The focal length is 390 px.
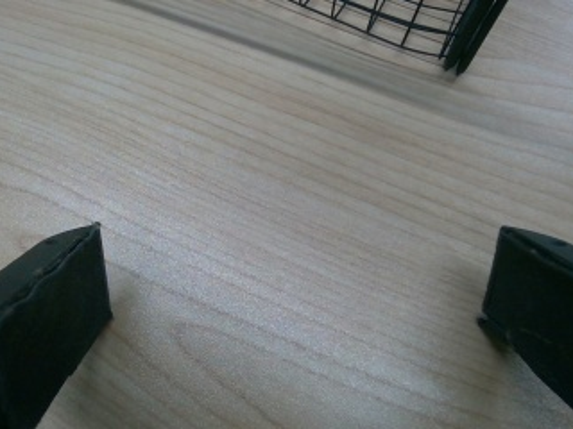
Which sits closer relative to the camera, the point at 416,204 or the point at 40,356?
the point at 40,356

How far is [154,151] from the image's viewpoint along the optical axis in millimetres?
116

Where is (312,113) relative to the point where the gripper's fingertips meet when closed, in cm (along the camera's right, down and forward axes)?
(0.7, -3.9, 1.4)

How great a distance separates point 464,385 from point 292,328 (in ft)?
0.14

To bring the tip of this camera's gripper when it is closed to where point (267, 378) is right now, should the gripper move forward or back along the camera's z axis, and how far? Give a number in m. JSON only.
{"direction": "back", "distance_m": 0.023}

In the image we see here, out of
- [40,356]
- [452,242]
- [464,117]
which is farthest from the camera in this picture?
[464,117]

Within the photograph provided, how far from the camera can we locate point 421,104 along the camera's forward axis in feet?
0.43

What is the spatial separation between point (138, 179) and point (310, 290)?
0.06 m

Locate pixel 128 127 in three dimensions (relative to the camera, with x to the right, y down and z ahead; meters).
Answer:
(-0.050, -0.027, 0.119)

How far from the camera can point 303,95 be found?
5.11 inches

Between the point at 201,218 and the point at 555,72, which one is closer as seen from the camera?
the point at 201,218

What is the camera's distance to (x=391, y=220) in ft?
0.36

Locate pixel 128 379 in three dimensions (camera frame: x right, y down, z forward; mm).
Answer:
(-37, 38, 87)

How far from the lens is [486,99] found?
0.439 ft

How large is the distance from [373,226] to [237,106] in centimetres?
5.8

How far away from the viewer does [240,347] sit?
9.2 centimetres

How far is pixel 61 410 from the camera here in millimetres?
83

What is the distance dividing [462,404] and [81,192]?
0.368 feet

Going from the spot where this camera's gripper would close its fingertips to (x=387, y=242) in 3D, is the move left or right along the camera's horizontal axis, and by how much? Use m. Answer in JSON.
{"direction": "right", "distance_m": 0.026}

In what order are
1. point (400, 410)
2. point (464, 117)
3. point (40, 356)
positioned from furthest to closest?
point (464, 117) → point (400, 410) → point (40, 356)

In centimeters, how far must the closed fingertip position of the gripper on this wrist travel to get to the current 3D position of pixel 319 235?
0.9

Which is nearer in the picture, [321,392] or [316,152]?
[321,392]

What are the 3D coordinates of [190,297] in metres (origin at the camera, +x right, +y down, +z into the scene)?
(-0.024, 0.021, 0.097)

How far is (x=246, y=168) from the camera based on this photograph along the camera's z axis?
0.12 m

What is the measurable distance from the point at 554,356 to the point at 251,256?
66 millimetres

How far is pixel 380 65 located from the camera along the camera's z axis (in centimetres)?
13.8
